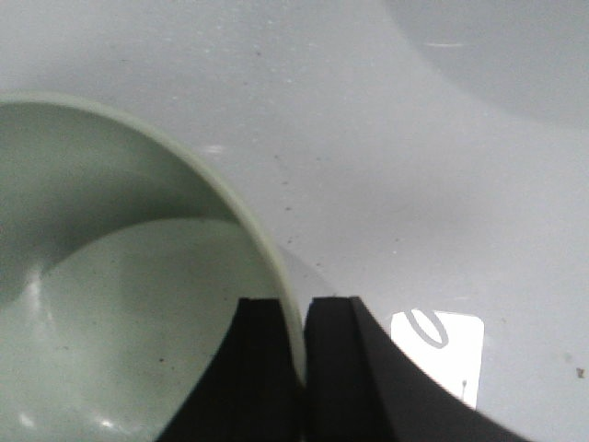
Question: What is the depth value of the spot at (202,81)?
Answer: About 17.8 cm.

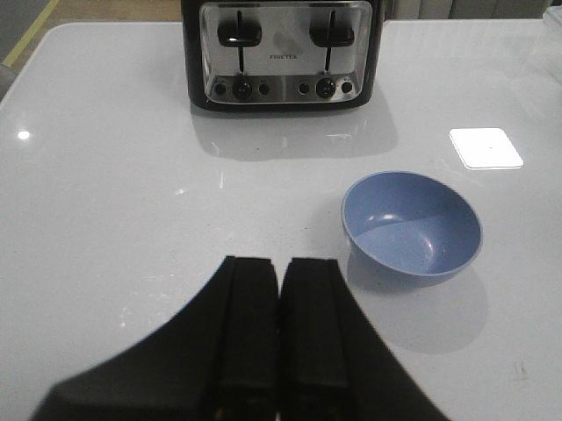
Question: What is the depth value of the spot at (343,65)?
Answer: About 58.2 cm.

